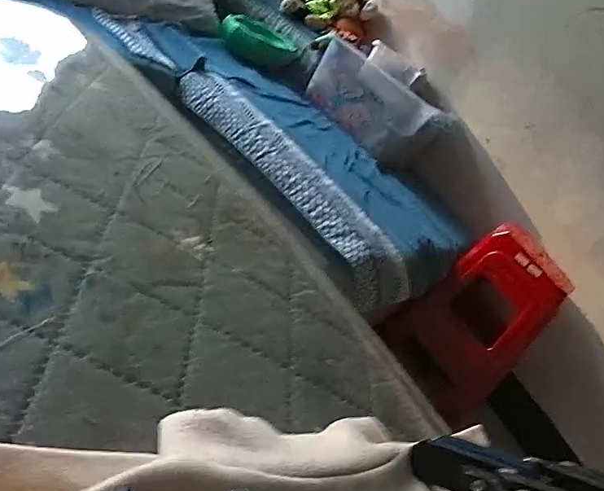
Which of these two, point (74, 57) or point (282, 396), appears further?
point (74, 57)

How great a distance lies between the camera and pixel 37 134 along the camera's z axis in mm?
318

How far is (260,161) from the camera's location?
1.543 metres

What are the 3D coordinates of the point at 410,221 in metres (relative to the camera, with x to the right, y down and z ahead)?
(0.302, -0.070, 1.666)

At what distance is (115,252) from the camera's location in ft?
0.909

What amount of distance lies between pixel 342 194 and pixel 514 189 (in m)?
0.774

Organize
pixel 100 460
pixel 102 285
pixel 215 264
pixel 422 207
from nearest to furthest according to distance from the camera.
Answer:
pixel 100 460
pixel 102 285
pixel 215 264
pixel 422 207

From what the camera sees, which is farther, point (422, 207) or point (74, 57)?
point (422, 207)

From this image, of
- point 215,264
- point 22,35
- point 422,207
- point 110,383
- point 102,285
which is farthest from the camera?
point 422,207

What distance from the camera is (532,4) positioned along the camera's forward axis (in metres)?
1.881

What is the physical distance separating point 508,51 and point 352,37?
554mm

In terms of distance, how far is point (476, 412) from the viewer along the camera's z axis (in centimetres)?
194.1

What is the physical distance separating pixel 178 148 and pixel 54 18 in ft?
0.676

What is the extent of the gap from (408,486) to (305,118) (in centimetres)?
166.3

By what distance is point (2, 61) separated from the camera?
36.7 cm

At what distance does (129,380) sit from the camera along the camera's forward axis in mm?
223

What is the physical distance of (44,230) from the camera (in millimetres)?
259

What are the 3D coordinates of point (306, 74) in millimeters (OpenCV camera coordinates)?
(32, -595, 2058)

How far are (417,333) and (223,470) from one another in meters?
1.685

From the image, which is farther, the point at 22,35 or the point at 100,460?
the point at 22,35

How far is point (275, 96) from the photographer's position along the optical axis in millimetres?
1830

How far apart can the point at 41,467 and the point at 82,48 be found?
395 millimetres

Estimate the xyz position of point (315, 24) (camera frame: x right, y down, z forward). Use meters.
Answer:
(0.076, -0.819, 2.143)
